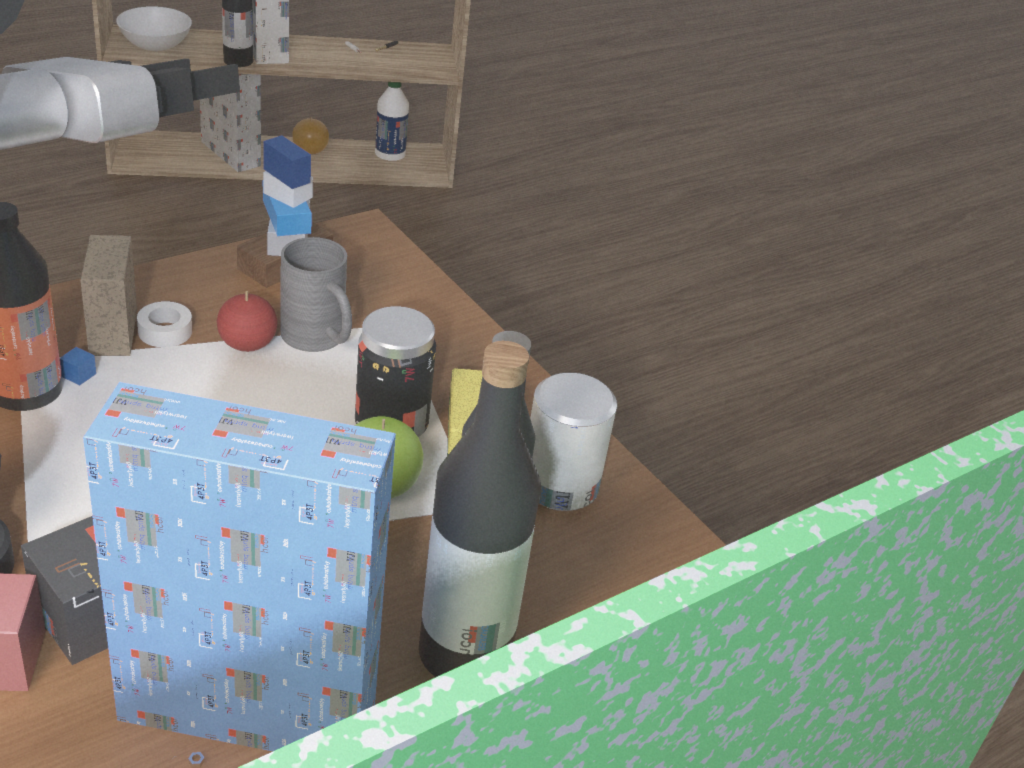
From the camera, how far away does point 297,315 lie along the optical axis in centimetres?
129.7

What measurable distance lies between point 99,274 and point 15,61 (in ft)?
6.897

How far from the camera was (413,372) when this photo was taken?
3.838 ft

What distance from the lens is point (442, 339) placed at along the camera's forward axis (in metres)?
1.367

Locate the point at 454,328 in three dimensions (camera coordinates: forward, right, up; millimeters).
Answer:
(1386, -62, 60)

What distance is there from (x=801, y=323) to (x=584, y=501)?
58.89 inches

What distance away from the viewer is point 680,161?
3049 mm

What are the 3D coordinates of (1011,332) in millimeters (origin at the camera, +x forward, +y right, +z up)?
(2626, 1022, 105)

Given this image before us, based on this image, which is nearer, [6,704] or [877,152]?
[6,704]

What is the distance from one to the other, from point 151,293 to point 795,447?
49.77 inches

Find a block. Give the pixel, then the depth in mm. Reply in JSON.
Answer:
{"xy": [287, 162], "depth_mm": 1344}

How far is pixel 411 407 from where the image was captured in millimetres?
1196

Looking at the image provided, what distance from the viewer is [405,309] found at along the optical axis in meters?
1.198

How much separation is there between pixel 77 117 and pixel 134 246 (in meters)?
1.642

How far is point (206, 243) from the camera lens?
254.4cm

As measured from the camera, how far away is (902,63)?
367.9 centimetres

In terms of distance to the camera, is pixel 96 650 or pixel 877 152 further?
pixel 877 152

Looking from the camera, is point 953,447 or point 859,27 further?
point 859,27
